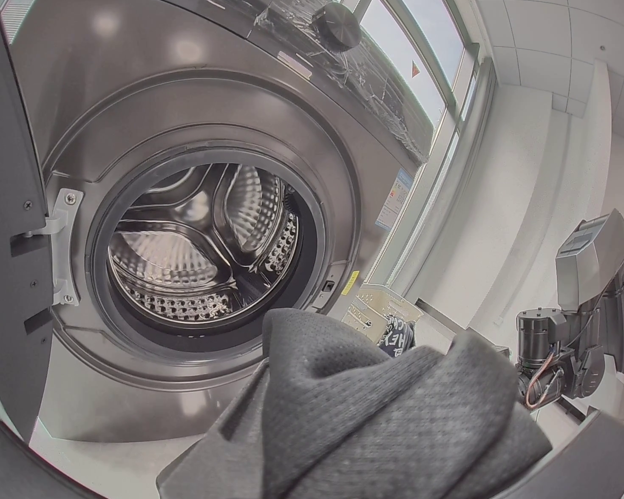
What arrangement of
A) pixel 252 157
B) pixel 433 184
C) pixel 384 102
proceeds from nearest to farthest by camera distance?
1. pixel 252 157
2. pixel 384 102
3. pixel 433 184

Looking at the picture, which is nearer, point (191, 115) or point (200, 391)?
point (191, 115)

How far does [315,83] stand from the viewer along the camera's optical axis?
0.208 meters

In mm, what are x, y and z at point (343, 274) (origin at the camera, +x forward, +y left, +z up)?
(408, -58, -47)

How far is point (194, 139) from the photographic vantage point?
0.178 meters

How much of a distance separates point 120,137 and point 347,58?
257mm

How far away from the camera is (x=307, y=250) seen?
1.187ft

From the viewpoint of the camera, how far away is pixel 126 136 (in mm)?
140

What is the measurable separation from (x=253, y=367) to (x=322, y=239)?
0.910ft

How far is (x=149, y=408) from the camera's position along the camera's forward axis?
273 mm

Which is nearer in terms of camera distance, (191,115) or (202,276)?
(191,115)

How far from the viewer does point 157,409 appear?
28.4 centimetres

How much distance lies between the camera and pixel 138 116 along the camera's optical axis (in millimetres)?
139

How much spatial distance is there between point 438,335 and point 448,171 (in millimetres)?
1587

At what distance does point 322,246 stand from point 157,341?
28.2cm

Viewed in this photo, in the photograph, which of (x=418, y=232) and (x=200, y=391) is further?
(x=418, y=232)

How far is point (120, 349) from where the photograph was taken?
0.708ft

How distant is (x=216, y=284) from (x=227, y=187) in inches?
10.97

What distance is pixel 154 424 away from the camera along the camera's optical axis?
29.7cm

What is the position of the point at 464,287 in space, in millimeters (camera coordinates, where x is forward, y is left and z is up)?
(1925, -1496, -378)

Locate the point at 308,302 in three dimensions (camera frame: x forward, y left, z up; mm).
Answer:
(384, 5, -93)

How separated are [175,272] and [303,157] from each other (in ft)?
1.456

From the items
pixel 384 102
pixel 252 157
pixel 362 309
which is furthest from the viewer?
pixel 362 309
